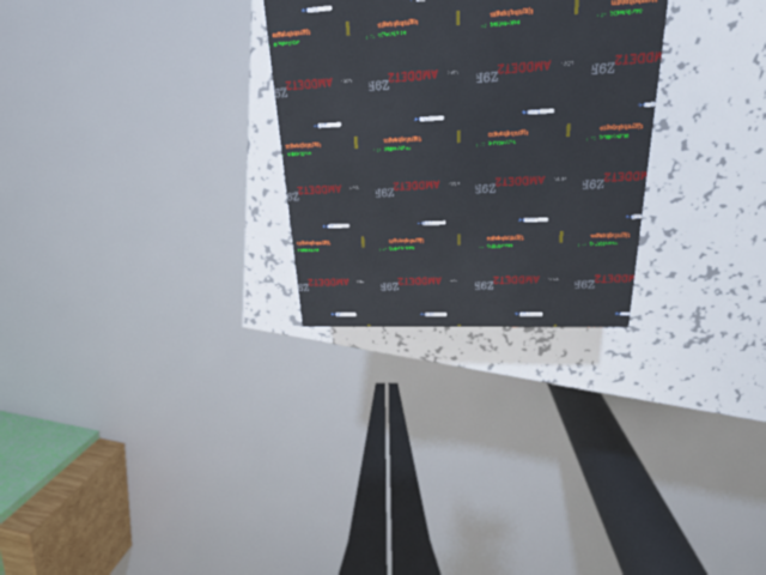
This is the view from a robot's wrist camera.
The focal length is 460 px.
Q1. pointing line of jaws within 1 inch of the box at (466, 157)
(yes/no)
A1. no

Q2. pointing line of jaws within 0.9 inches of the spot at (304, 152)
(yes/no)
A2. no

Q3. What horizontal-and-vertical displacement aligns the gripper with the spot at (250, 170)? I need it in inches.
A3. 3.9 inches left; 0.4 inches up

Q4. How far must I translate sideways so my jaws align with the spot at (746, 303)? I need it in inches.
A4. 10.0 inches right

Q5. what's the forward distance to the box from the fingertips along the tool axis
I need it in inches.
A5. around 5.8 inches

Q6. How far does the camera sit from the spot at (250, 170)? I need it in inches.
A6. around 13.3 inches

